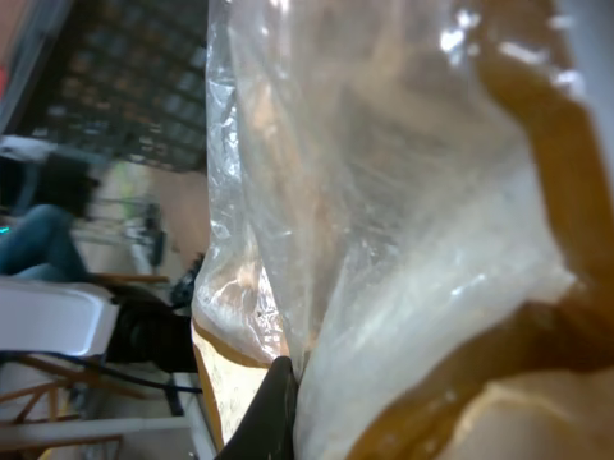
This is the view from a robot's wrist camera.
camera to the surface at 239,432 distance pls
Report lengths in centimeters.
I'd say 6 cm.
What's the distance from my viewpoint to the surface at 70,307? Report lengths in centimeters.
I'd estimate 39 cm.
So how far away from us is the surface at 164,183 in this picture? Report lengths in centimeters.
Roughly 79 cm from the viewpoint.
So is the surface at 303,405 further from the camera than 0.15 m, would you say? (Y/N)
N
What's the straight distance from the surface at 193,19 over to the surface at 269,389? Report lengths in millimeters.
I get 517 mm.
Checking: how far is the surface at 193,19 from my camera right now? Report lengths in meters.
Somewhere near 0.49 m.
